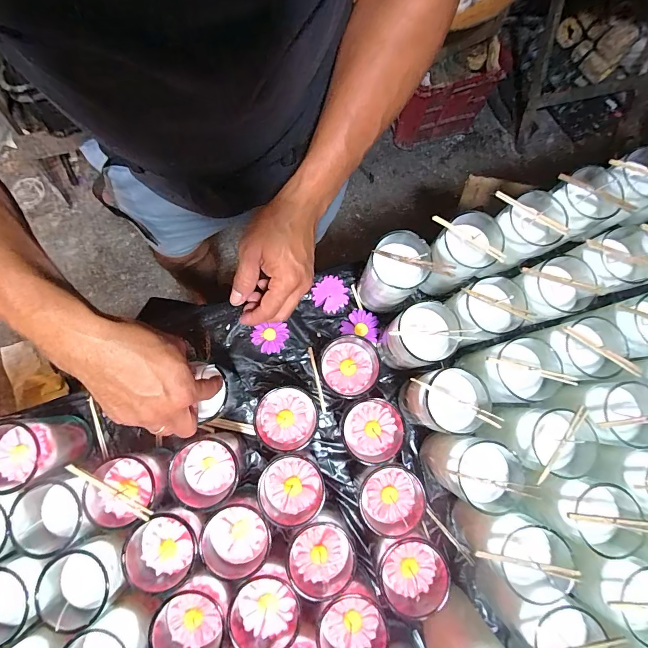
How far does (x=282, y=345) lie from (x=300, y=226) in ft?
0.606

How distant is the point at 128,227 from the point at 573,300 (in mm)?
1348

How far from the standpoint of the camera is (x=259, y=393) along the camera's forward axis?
1.555ft

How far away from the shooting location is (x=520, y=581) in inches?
13.63

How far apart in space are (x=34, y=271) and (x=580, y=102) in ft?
5.549

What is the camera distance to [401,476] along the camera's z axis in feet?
1.306

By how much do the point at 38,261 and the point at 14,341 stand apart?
1.210m

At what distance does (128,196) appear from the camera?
1.704 feet

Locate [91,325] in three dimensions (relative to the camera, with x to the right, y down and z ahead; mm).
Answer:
(-182, 1, 273)

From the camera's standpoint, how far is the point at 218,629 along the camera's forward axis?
35.7cm

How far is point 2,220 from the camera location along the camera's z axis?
27.8cm

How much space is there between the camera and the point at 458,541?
17.09 inches

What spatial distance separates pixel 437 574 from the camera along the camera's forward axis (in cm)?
37.6

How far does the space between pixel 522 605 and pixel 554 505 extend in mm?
100

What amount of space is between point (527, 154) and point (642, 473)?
51.35 inches

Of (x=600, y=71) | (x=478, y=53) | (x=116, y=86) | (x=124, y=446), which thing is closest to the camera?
(x=116, y=86)

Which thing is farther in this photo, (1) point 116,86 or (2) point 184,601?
(2) point 184,601

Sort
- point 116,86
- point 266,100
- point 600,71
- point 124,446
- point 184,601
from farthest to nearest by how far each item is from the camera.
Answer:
point 600,71 → point 124,446 → point 184,601 → point 266,100 → point 116,86

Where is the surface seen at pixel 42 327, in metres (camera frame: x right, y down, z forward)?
(-0.214, 0.003, 0.265)

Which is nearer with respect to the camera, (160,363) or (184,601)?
(160,363)

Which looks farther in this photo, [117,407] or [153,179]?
[153,179]

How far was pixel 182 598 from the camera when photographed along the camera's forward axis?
36.0cm

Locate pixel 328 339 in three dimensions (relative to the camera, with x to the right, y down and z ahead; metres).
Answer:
(0.006, 0.021, 0.492)
